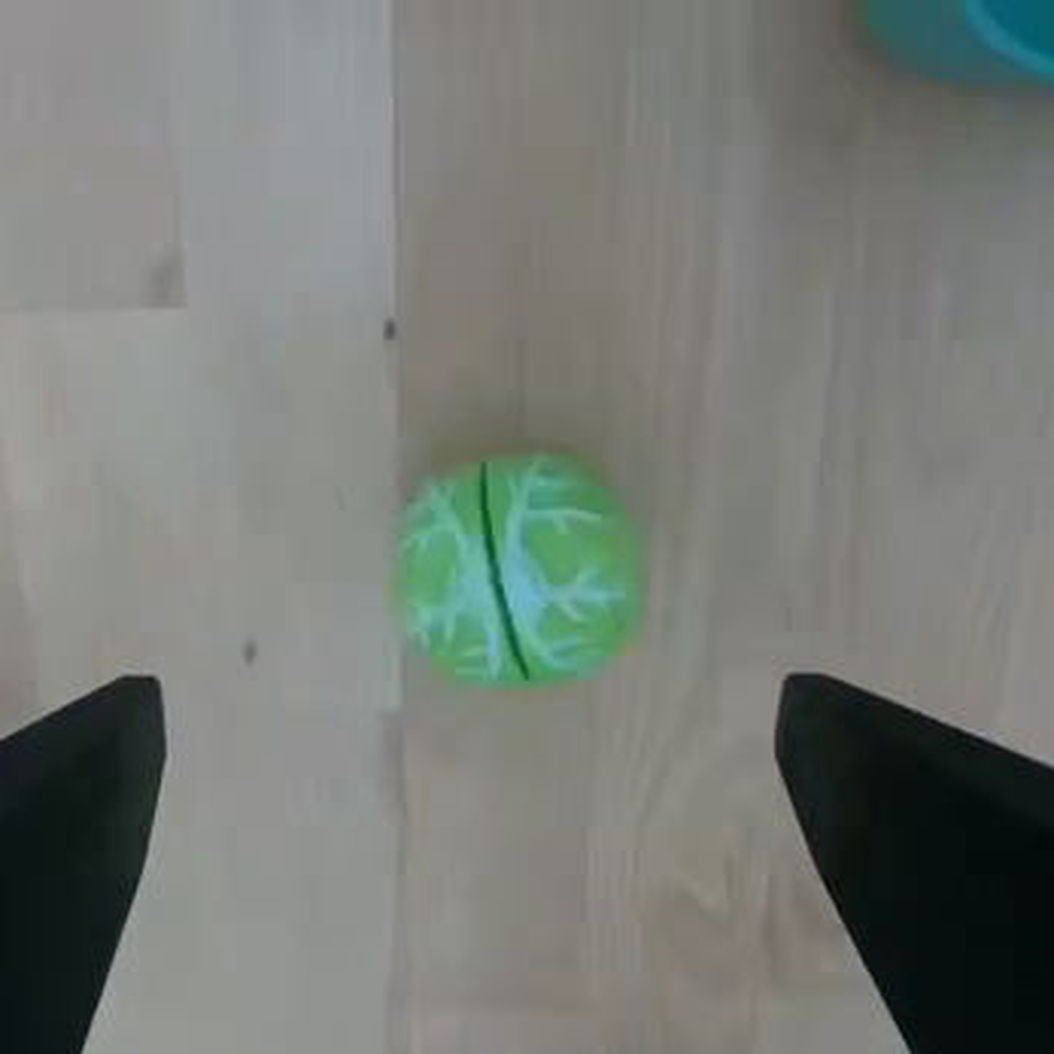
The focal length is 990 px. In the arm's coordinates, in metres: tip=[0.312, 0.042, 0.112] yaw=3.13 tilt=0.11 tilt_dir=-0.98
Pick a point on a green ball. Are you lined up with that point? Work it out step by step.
Green ball: at (514, 536)
Where the gripper would land: (472, 546)
Offset right in the picture: about 0.008 m
Offset up in the picture: about 0.002 m
Picture right, in the arm's axes = (cos(yaw), sin(yaw)) = (cos(3.13), sin(3.13)) = (-1.000, 0.012)
Picture up, in the arm's axes = (-sin(yaw), cos(yaw)) = (-0.012, -1.000)
Move = offset right * picture right + offset up * picture up = 0.008 * (-1.000, 0.012) + 0.002 * (-0.012, -1.000) = (-0.008, -0.002) m
New position = tip + move = (0.312, 0.042) + (-0.008, -0.002) = (0.304, 0.040) m
Distance to move = sqrt((-0.008)^2 + (-0.002)^2) = 0.008 m
Lined up (within 0.02 m)? 0.008 < 0.02, so yes
